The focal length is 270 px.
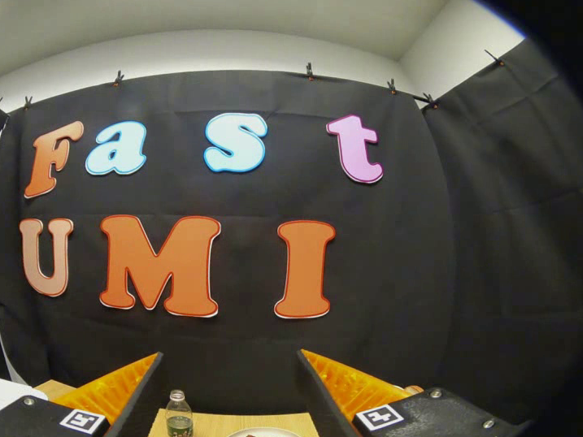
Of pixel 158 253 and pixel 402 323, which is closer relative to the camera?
pixel 158 253

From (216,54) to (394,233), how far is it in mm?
1320

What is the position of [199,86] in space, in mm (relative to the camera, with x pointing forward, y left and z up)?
(772, 289, 544)

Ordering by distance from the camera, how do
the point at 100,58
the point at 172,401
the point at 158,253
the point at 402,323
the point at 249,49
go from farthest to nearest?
the point at 249,49, the point at 100,58, the point at 402,323, the point at 158,253, the point at 172,401

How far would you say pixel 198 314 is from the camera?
616mm

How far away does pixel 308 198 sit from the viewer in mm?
740

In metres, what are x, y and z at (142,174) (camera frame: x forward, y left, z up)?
(0.666, 0.429, 0.159)

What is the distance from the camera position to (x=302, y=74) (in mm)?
861

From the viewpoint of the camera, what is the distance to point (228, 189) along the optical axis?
2.305 ft

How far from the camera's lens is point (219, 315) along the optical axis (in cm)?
62.8

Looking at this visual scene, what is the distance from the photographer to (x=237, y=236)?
68.0 centimetres

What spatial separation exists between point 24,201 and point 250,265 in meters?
0.867

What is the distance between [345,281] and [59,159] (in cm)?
104.3

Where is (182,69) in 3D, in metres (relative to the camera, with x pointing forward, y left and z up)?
(0.968, 0.455, 0.830)

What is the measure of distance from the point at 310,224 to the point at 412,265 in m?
0.371

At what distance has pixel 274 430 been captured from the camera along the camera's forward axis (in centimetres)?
45.1

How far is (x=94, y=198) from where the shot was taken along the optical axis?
0.620 meters

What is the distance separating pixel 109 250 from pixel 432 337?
1092mm

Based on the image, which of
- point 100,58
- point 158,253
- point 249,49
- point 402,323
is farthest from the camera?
point 249,49

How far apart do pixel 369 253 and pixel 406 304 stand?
0.231 m

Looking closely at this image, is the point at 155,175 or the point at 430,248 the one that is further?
the point at 430,248

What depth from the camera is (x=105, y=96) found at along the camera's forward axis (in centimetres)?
69.6

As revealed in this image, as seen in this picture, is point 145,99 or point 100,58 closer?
point 145,99
